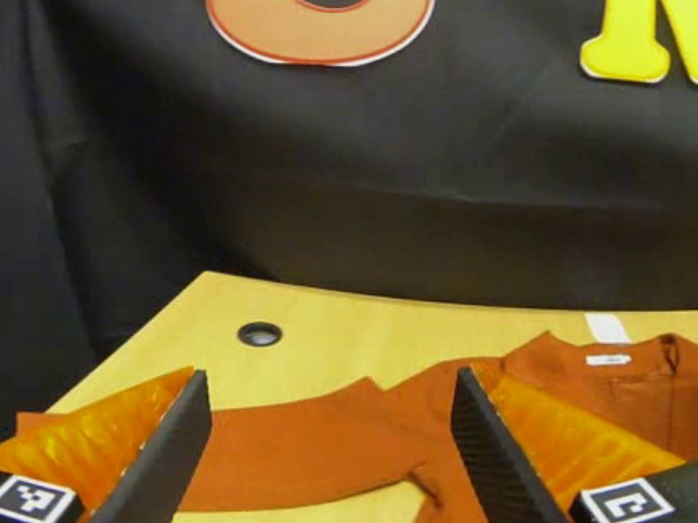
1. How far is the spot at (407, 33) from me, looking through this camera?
The spot at (407, 33) sits about 20.6 in away.
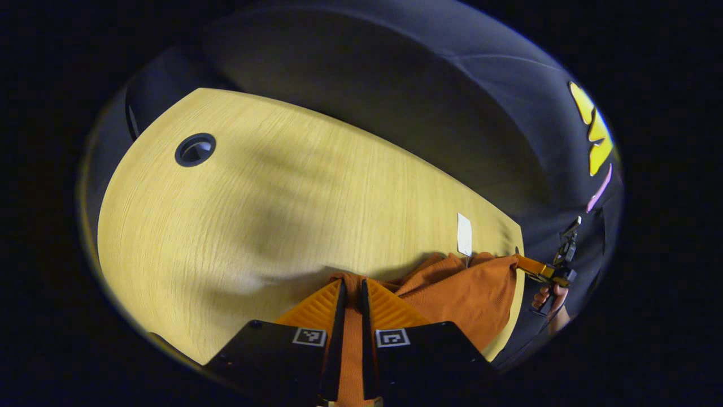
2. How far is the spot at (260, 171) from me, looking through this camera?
The spot at (260, 171) sits about 6.7 in away.
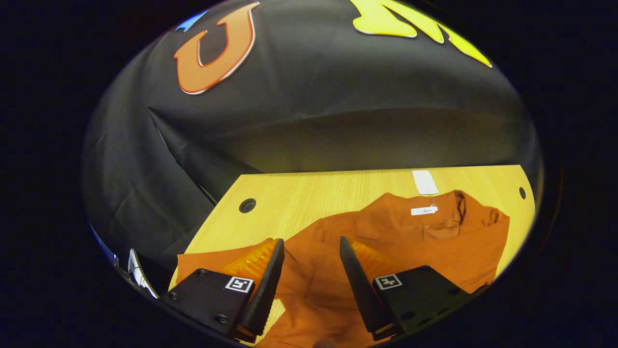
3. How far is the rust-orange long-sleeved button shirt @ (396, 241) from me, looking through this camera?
The rust-orange long-sleeved button shirt @ (396, 241) sits about 8.1 in away.
